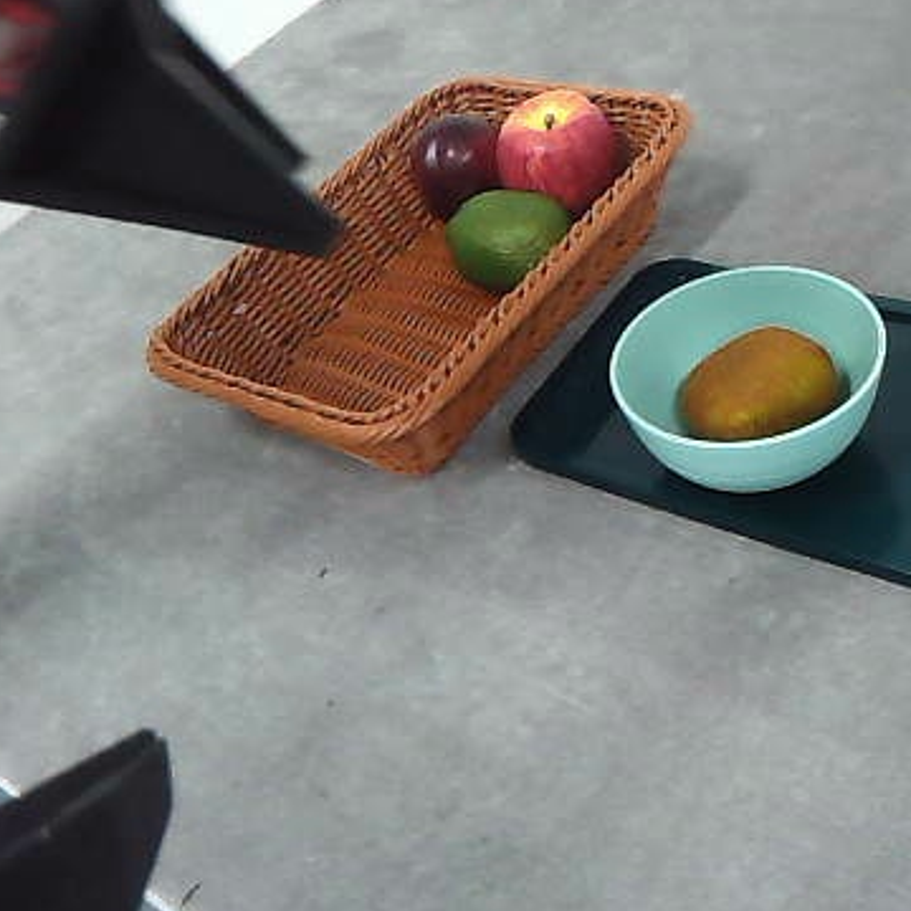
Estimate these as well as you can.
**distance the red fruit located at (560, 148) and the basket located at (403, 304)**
about 12.8 cm

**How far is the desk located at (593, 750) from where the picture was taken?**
about 44.6 cm

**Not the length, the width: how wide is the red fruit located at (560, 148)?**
about 6.8 cm

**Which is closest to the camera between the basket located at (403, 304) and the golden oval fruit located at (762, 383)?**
the golden oval fruit

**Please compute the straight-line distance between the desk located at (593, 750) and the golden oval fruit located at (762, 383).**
about 17.4 cm

